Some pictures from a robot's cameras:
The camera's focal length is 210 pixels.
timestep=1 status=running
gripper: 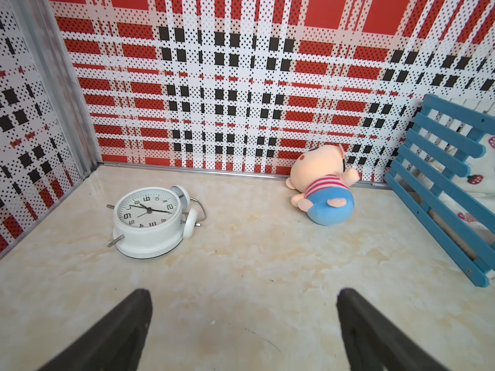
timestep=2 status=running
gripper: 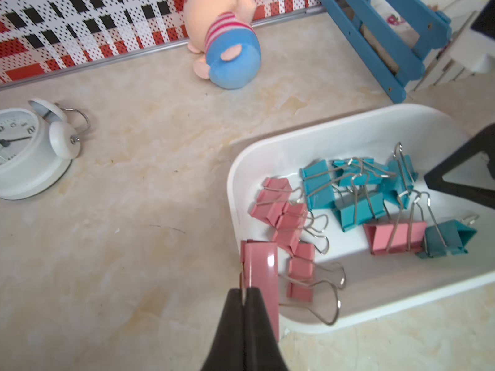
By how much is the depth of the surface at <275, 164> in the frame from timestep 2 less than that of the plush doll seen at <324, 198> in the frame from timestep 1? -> 0.127 m
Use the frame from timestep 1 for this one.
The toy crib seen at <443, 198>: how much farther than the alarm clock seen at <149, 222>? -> 0.109 m
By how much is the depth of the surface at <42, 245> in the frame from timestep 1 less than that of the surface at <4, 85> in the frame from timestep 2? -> 0.080 m
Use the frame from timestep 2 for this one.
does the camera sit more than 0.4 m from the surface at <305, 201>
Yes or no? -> no
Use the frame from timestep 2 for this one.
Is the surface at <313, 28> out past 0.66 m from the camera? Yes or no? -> no
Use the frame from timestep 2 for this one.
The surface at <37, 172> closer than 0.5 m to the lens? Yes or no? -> yes
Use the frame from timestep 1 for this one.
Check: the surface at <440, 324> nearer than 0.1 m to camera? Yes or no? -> no
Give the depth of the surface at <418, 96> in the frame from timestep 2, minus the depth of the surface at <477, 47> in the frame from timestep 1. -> -0.111 m
